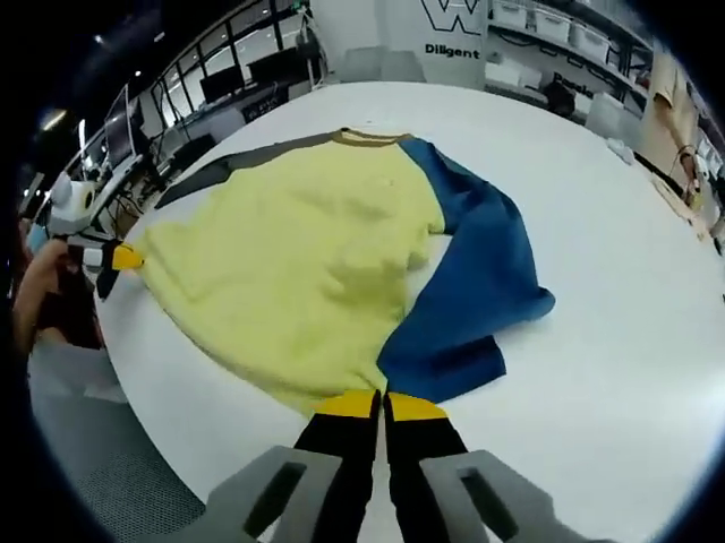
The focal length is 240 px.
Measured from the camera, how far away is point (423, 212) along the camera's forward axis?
22.0 centimetres

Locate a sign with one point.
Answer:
(453,35)

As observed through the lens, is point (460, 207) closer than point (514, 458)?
No

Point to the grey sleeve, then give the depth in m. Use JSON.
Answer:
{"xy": [216, 170], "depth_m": 0.367}

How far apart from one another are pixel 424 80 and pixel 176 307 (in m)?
2.195

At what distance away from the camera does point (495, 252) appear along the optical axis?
17.6cm

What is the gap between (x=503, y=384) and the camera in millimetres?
134

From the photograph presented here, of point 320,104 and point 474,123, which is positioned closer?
point 474,123

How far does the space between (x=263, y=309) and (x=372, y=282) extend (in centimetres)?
8.8

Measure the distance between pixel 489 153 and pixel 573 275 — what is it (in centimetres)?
23.5

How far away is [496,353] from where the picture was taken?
14.0cm

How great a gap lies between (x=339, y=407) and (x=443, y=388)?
0.072 metres

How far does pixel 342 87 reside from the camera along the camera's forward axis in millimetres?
713

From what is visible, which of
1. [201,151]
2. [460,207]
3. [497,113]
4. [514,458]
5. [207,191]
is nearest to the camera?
[514,458]

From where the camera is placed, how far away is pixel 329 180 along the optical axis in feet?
0.891

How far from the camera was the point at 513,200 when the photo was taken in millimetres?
234

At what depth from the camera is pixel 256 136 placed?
0.457m

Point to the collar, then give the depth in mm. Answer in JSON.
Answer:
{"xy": [368, 137], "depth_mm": 343}

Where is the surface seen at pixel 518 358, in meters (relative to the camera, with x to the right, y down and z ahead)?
(0.101, 0.053, 0.142)

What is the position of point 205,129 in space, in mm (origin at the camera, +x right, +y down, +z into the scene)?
(-1662, -1500, 1501)
